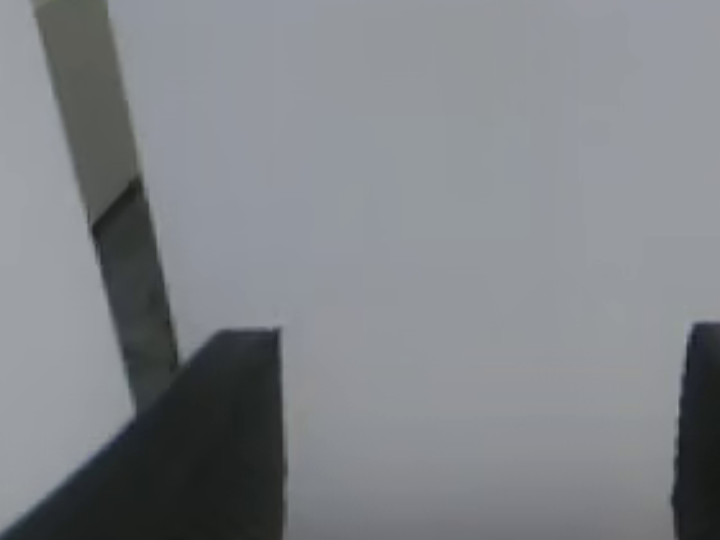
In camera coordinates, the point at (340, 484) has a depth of 801 mm.
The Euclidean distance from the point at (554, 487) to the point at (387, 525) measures 109 mm.
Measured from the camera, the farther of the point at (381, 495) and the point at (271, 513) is the point at (381, 495).
